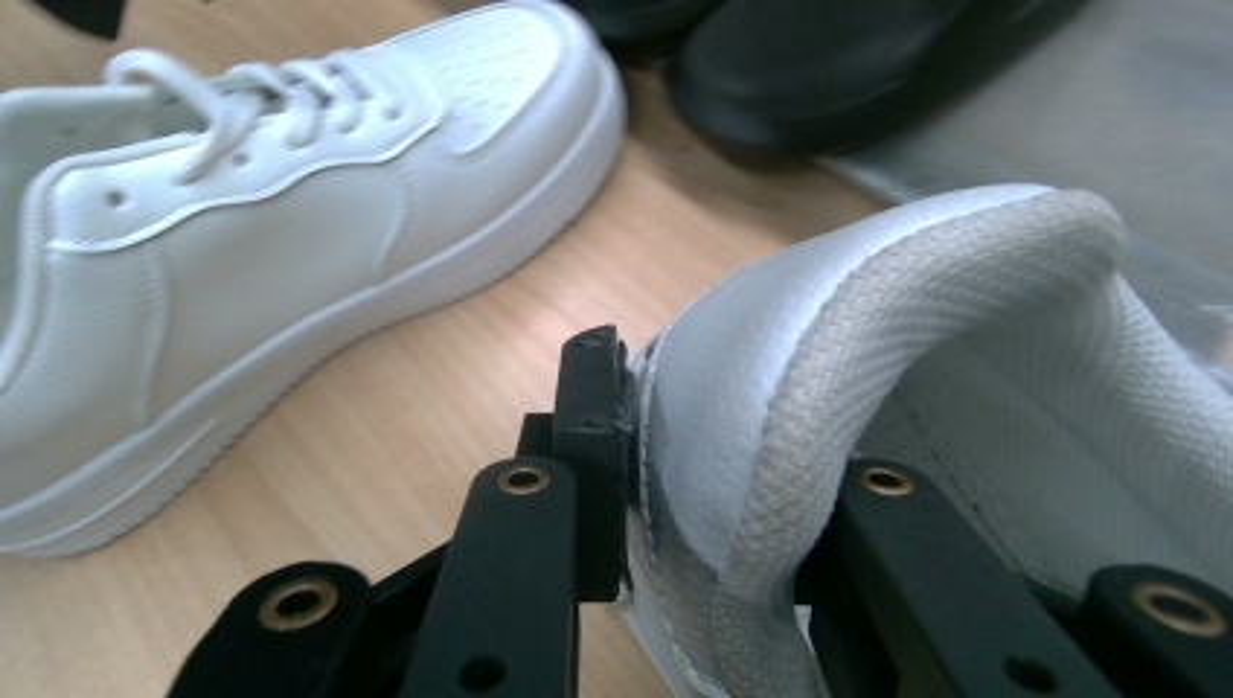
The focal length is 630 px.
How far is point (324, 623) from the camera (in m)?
0.06
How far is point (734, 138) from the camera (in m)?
0.23
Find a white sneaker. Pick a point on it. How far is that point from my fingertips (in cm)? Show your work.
Where the fingertips would meet: pixel (665, 385), depth ≈ 11.2 cm
White sneaker: pixel (961, 301), depth ≈ 7.7 cm
Ahead = object depth - fingertip depth = 7.7 - 11.2 = -3.5 cm
Right of the fingertips ≈ 3.4 cm
Down from the fingertips ≈ -1.2 cm
Distance = sqrt(ahead^2 + right^2 + down^2) = sqrt((-3.5)^2 + 3.4^2 + (-1.2)^2) = 5.0 cm
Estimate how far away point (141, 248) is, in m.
0.16
